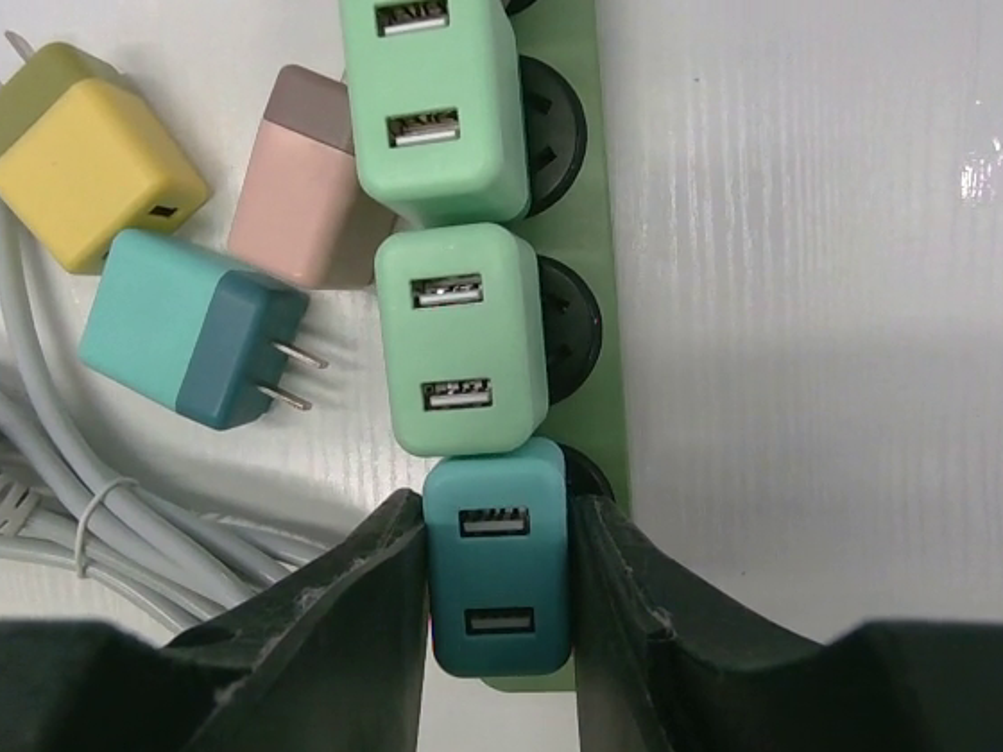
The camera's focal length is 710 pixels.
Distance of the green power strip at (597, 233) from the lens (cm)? 16.4 cm.
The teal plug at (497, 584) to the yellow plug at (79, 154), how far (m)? 0.151 m.
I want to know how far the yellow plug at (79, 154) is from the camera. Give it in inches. 6.9 in.
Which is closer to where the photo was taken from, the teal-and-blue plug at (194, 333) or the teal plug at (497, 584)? The teal plug.
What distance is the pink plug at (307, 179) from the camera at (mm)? 156 mm.
